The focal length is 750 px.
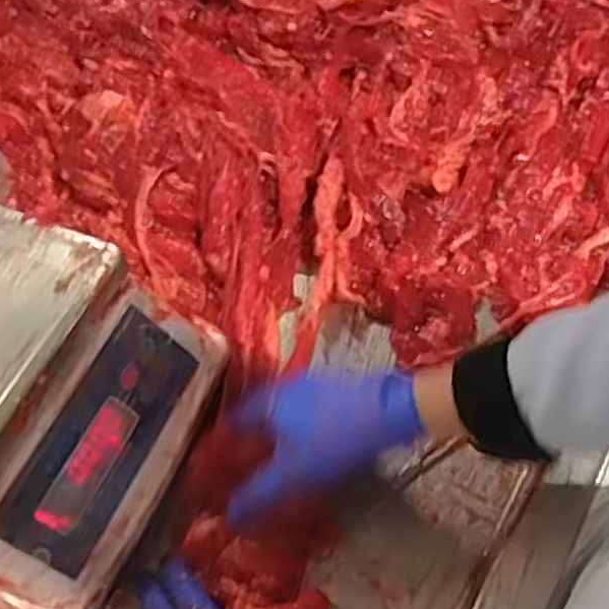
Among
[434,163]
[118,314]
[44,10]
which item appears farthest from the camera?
[44,10]

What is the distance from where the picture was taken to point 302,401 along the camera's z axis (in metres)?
0.52

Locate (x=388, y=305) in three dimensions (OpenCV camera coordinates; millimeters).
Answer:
(74, -1, 648)

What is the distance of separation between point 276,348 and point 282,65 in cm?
26.9

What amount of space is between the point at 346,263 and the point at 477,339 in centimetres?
12.5

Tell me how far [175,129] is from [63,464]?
30.3 cm

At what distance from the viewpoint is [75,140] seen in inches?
26.17

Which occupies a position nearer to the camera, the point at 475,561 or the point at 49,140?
the point at 475,561

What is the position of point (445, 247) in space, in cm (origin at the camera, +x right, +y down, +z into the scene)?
(12.4, -5.1, 64.5)

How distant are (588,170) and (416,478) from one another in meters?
0.31

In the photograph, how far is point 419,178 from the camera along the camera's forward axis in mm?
645

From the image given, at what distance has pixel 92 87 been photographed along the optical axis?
0.68m

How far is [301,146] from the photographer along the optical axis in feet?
2.10

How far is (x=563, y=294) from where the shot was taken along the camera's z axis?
610 millimetres

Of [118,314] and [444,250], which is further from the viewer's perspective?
[444,250]

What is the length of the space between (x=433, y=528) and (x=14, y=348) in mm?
314

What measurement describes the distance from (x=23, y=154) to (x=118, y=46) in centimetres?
13.3

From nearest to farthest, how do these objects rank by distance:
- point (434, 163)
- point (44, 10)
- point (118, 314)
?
point (118, 314) < point (434, 163) < point (44, 10)

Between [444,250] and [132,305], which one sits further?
[444,250]

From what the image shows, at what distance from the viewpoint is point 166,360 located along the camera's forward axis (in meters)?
0.55

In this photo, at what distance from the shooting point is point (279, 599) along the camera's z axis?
51.6 cm

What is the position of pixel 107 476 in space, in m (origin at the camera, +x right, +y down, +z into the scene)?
(-0.131, 0.112, 0.522)

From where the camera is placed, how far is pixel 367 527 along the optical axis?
559 mm
